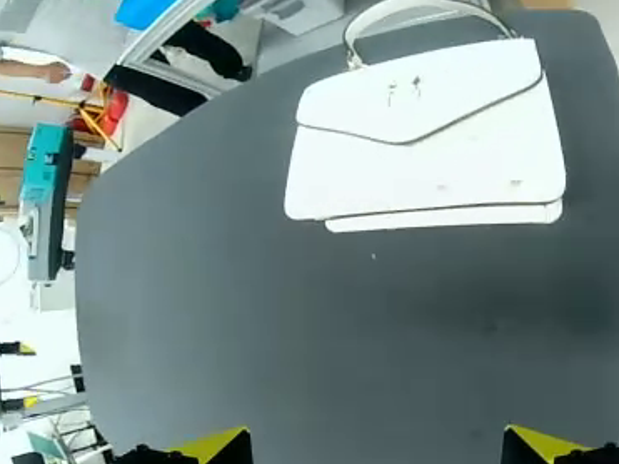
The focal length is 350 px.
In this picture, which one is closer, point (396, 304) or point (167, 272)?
point (396, 304)

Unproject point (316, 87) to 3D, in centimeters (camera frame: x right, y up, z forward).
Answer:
(0.1, 12.4, 28.6)

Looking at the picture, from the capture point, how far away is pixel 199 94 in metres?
1.40

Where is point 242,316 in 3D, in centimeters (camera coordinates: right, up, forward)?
(-7.8, -9.3, 39.0)

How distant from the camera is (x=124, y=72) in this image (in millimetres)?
1128

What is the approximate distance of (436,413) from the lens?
0.24 metres

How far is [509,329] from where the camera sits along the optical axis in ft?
0.72

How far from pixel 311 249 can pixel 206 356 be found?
221mm

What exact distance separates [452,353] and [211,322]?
301 millimetres

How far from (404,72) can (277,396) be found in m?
0.33

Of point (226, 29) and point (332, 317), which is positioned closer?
point (332, 317)

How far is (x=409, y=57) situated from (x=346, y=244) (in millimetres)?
169

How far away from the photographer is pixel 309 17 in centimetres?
115.7

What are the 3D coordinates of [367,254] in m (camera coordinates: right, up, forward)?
(0.050, -0.019, 0.299)

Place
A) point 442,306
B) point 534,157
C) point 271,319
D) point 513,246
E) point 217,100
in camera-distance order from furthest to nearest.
point 217,100 > point 271,319 > point 442,306 > point 513,246 > point 534,157

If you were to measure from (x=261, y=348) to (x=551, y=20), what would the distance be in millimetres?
438

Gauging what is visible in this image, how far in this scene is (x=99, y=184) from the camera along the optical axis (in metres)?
0.79

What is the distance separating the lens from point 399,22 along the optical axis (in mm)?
1034

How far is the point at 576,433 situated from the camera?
169 millimetres

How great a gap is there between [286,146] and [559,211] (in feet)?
0.90

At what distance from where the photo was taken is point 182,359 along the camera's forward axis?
0.47m

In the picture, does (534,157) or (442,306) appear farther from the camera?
(442,306)

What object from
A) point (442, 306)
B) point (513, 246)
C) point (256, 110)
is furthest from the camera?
point (256, 110)
